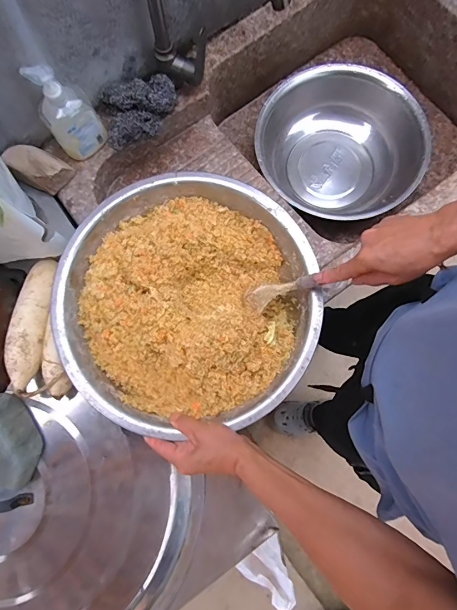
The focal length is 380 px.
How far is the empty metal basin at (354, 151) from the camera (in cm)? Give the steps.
Edges: (254, 142), (431, 142)
Physical span ≈ 38.8 cm
Span in pixels = 431 − 254 = 177 px
Distance = focal length × physical span / span in pixels = 380 × 38.8 / 177 = 83.3 cm
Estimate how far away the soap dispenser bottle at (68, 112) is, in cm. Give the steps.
Edges: (34, 65), (92, 155)
Physical span ≈ 17.6 cm
Span in pixels = √((92 − 34)² + (155 − 65)²) = 107 px
Distance = focal length × physical span / span in pixels = 380 × 17.6 / 107 = 62.5 cm
